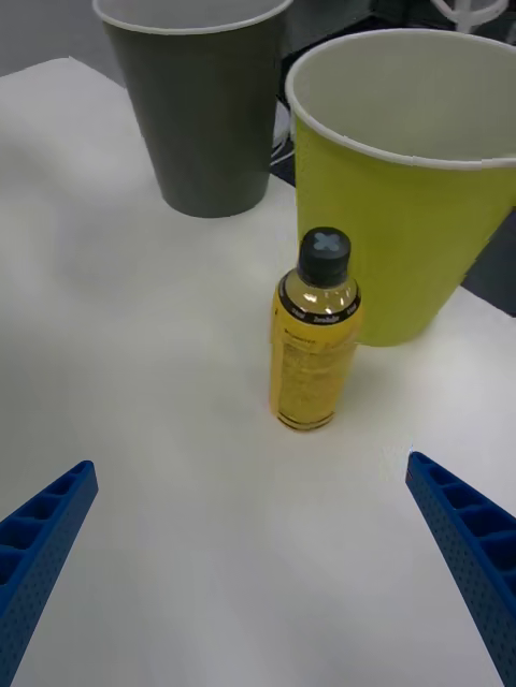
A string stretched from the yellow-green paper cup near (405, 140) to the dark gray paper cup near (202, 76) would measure eight inches.
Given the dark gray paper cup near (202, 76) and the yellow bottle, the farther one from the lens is the dark gray paper cup.
